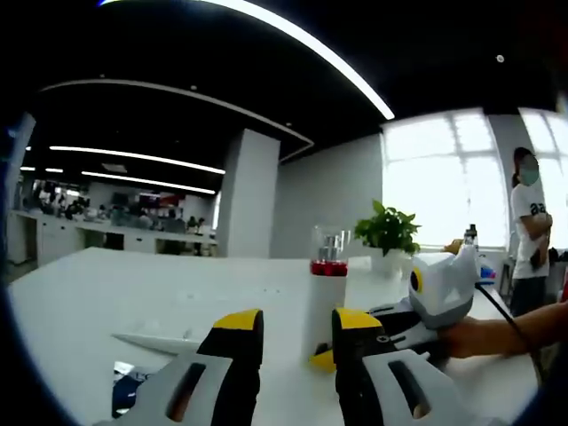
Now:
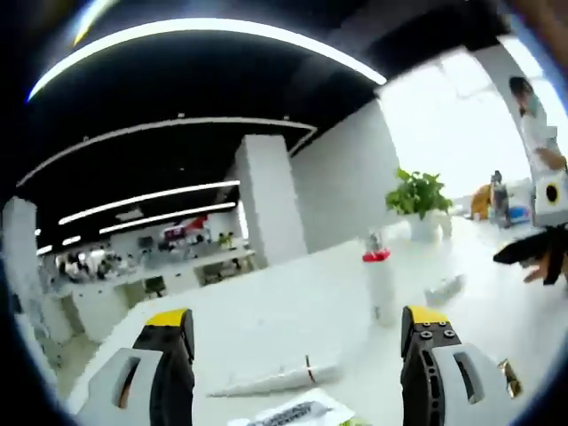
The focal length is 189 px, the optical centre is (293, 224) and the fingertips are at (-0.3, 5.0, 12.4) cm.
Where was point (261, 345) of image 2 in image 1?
[183, 313]
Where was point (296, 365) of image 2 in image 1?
[199, 337]
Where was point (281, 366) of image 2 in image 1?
[187, 333]
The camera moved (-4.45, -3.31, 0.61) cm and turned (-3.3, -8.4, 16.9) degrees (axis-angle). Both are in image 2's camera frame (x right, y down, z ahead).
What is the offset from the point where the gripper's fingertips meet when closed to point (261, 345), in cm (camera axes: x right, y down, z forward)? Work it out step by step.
Same point in image 1: (183, 313)
Lens distortion: too large to triangulate
Depth ≈ 28.2 cm
Right of the camera ≈ -5.6 cm
Down from the camera ≈ 21.5 cm
From the fingertips = (right, down, depth) - fingertips = (-5.6, 21.5, 28.2) - (-0.3, 5.0, 12.4) = (-5.3, 16.5, 15.8) cm
Is that point where the fingertips would close? no
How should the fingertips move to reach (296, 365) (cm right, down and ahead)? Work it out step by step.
Same point in image 1: (199, 337)
Lens distortion: too large to triangulate
Depth ≈ 19.0 cm
Right of the camera ≈ 0.5 cm
Down from the camera ≈ 17.8 cm
From the fingertips = (right, down, depth) - fingertips = (0.5, 17.8, 19.0) - (-0.3, 5.0, 12.4) = (0.8, 12.8, 6.6) cm
Is that point where the fingertips would close? no
